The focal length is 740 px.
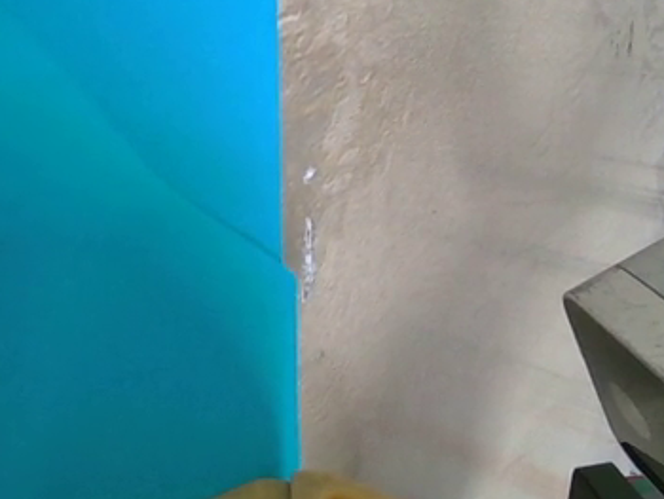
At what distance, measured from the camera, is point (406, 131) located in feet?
0.39

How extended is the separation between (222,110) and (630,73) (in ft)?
0.71

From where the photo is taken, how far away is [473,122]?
0.467ft

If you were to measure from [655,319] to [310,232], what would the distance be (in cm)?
5.4

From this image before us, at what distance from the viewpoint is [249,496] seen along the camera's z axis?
83 millimetres

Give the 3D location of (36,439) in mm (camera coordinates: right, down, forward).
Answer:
(-26, 17, 63)

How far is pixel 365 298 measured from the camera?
0.396 ft

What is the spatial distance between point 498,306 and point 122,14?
143 millimetres

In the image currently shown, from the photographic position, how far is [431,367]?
15.6 centimetres

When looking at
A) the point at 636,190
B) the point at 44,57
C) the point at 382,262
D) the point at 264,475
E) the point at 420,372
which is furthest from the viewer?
the point at 636,190

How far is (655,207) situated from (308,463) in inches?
12.46

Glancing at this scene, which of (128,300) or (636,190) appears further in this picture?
(636,190)

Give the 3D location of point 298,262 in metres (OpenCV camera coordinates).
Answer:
(-0.005, 0.002, 0.100)

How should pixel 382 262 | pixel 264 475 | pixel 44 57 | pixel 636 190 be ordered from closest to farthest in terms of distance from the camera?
pixel 44 57, pixel 264 475, pixel 382 262, pixel 636 190

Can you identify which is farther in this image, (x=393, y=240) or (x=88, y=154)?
(x=393, y=240)

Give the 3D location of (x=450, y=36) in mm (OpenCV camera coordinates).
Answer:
(20, -35, 124)

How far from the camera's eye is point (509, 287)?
191 mm

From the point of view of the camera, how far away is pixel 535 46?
163 mm

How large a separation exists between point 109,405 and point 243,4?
4.1 centimetres

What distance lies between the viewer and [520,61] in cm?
15.7

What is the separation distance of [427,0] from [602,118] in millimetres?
138

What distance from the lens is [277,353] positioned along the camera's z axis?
91 mm

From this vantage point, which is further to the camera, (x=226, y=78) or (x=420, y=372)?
(x=420, y=372)
